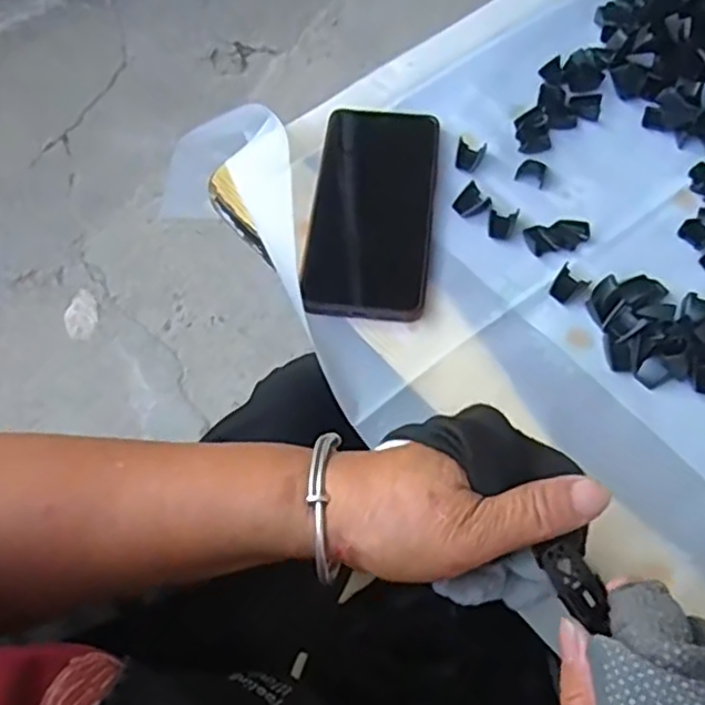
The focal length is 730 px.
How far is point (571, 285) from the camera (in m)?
0.445
